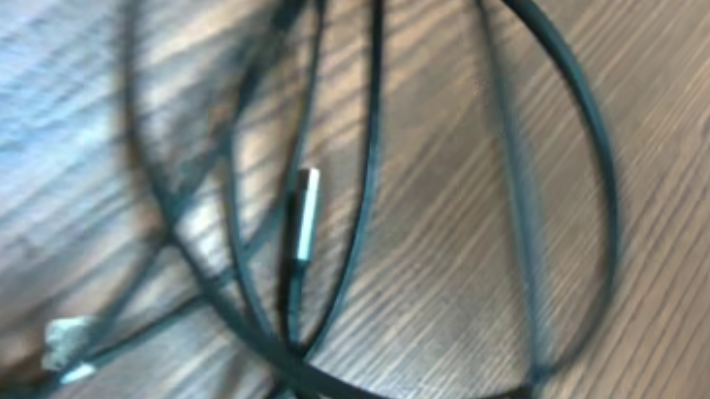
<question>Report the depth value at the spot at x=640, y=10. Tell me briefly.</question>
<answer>I'd say 28.0 cm.</answer>
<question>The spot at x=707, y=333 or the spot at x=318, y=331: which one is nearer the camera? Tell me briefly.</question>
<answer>The spot at x=318, y=331 is the nearer one.</answer>
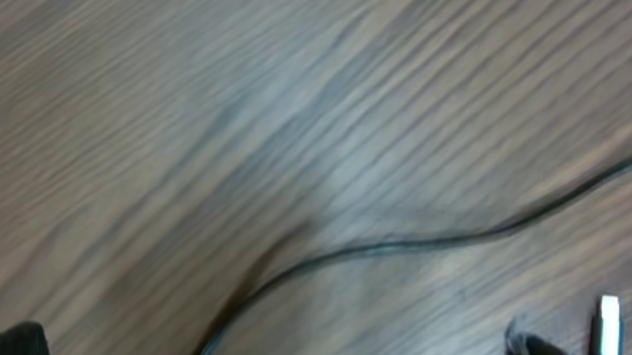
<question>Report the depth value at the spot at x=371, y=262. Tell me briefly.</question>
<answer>I'd say 22.9 cm.</answer>
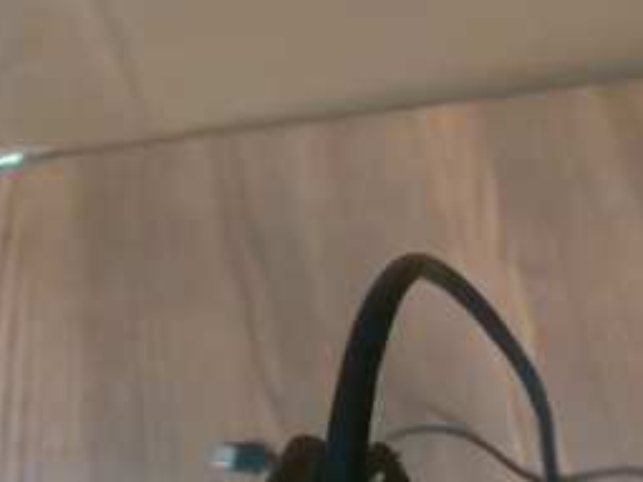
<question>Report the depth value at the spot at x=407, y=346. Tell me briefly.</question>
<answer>I'd say 52.6 cm.</answer>
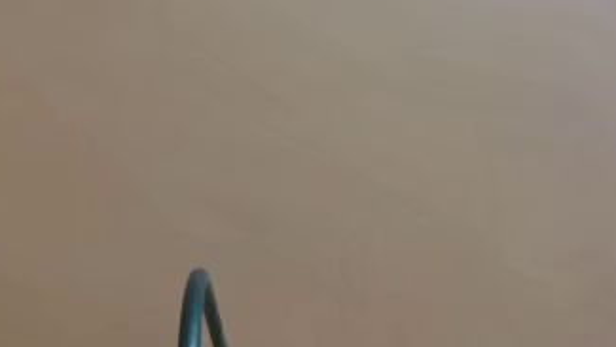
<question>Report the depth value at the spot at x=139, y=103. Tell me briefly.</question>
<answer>I'd say 48.5 cm.</answer>
